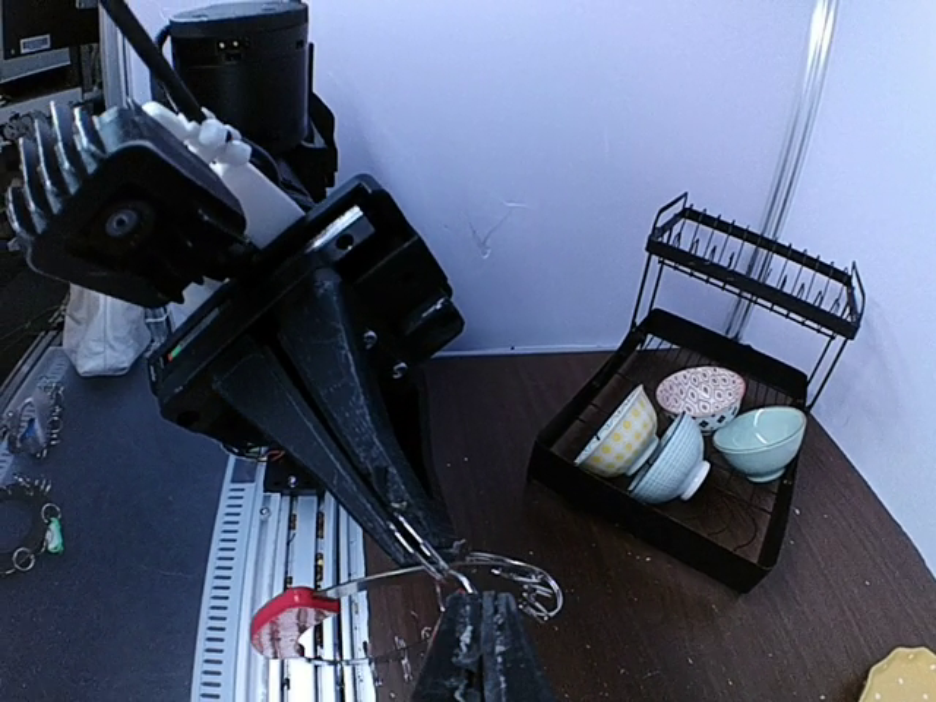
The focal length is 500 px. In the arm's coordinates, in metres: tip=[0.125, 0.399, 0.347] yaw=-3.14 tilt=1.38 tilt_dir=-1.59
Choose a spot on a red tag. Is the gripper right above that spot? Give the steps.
Red tag: at (278, 625)
Spot straight below the gripper: below the image
Offset right in the image ≈ -0.052 m
Offset up in the image ≈ 0.006 m
Image right, in the arm's axes = (cos(yaw), sin(yaw)) = (cos(-3.14), sin(-3.14)) = (-1.000, -0.002)
Image up, in the arm's axes = (-sin(yaw), cos(yaw)) = (0.002, -1.000)
Move = offset right × image right + offset up × image up = -0.052 × (-1.000, -0.002) + 0.006 × (0.002, -1.000) = (0.052, -0.006) m
Target = tip + move = (0.125, 0.399) + (0.052, -0.006) = (0.177, 0.393) m
Length of the move = √(0.052² + (-0.006)²) = 0.052 m
Lined up (within 0.02 m)? 0.052 ≥ 0.02, so no
